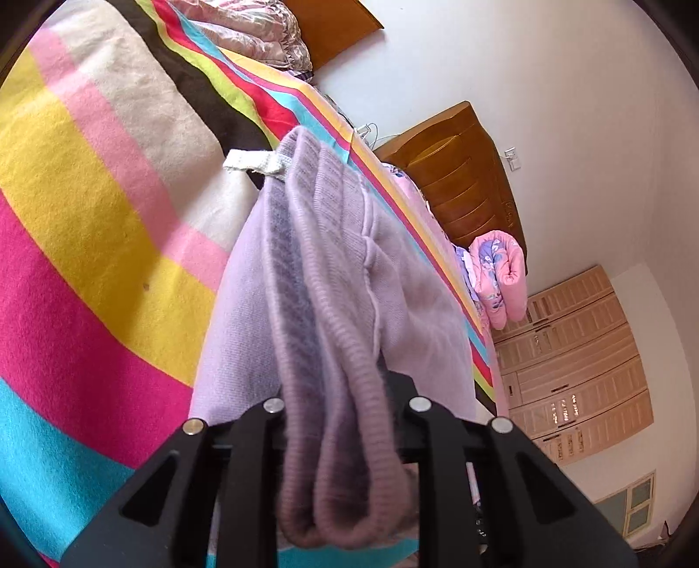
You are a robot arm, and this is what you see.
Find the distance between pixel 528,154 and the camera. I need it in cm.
About 145.2 centimetres.
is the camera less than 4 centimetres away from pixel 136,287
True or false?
False.
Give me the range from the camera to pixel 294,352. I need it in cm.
About 9.5 centimetres.
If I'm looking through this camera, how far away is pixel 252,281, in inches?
About 4.1 inches.
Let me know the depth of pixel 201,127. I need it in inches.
About 5.3 inches.
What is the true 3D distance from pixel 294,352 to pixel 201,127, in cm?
About 15.5 centimetres.
